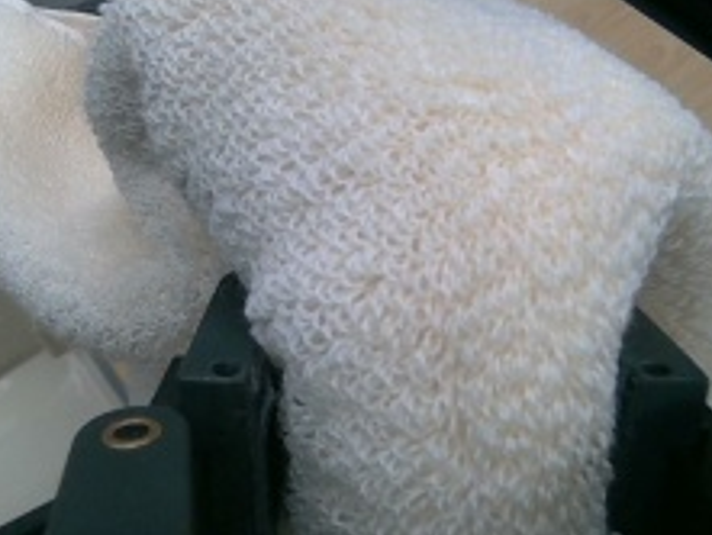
### When you look at this picture and think about how far things are from the camera, which would you say is nearer, the spot at pixel (140, 523) or the spot at pixel (236, 143)?
A: the spot at pixel (236, 143)
B: the spot at pixel (140, 523)
B

### How far is the spot at pixel (558, 194) from where the picture was taken?
A: 6.9 centimeters
B: 1.2 centimeters
C: 2.1 centimeters
D: 3.8 centimeters
A

### Quick sanity check: the spot at pixel (265, 317) more than 3.4 centimeters out from the camera?
A: Yes
B: No
A

### How far off is the spot at pixel (449, 504) from whoever took this picture?
A: 6.9 centimeters
B: 10.5 centimeters
A

### Measure the straight-line distance from the spot at pixel (620, 475) to the spot at pixel (140, 523).
A: 2.7 centimeters
B: 4.9 centimeters
C: 1.5 centimeters
B

### how far is it the spot at pixel (265, 317) to the spot at pixel (449, 504)
A: 4.6 centimeters
B: 2.7 centimeters
B

